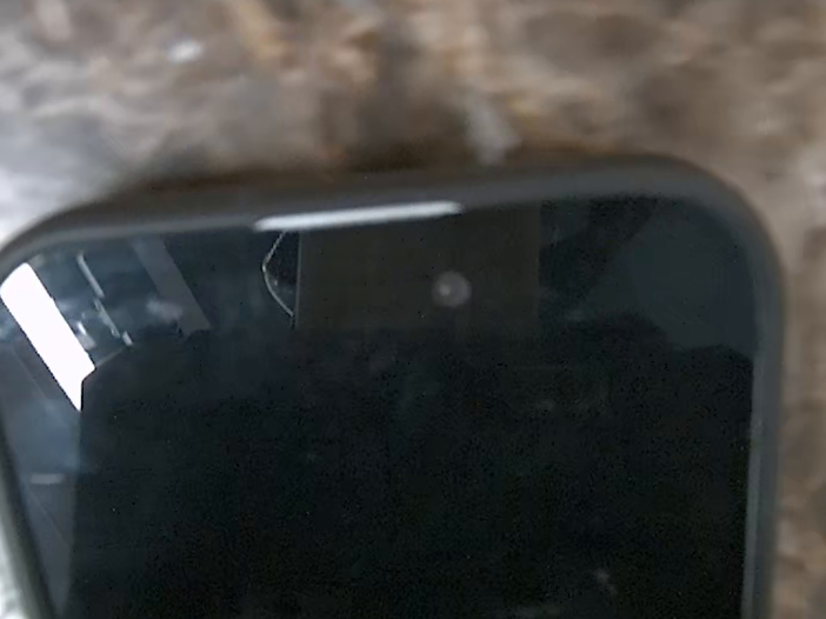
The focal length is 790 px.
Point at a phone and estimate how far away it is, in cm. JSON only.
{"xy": [375, 428], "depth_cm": 8.1}
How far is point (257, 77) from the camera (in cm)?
7.5
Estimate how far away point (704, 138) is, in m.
0.078
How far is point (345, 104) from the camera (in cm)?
7.6
